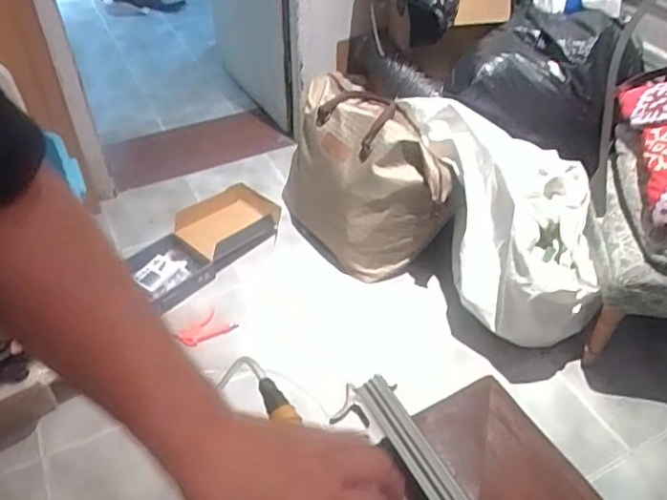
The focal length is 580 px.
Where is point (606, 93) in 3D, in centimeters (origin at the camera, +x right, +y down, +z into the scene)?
(67.5, -38.6, 143.2)

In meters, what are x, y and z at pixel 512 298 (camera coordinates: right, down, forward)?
(0.415, 0.112, 1.341)

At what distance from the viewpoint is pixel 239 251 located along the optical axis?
1652 millimetres

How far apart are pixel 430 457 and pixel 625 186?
1.082 metres

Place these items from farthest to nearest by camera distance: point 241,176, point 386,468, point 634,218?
point 241,176 > point 634,218 > point 386,468

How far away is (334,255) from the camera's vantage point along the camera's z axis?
1.716 metres

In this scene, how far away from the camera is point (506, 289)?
1337 millimetres

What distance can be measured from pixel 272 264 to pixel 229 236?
0.548 ft

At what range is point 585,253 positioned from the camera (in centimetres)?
141.9

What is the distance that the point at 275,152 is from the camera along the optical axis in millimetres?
2099

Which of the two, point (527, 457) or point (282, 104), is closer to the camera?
point (527, 457)

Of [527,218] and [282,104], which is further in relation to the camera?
[282,104]

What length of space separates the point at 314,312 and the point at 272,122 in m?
0.906

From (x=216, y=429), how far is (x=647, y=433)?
133.2 cm

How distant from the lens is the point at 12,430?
51.26 inches

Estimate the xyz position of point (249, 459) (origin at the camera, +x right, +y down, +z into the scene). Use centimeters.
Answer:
(-5.1, 12.7, 35.2)

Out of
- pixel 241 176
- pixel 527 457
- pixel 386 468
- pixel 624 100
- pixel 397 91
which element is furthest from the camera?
pixel 241 176

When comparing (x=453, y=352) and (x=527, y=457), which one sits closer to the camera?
(x=527, y=457)

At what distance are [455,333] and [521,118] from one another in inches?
23.01

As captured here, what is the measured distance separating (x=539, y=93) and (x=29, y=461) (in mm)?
1475

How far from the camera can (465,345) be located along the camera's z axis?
151.1 cm

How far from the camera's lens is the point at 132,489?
1265 mm

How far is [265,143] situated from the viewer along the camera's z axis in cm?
222.2
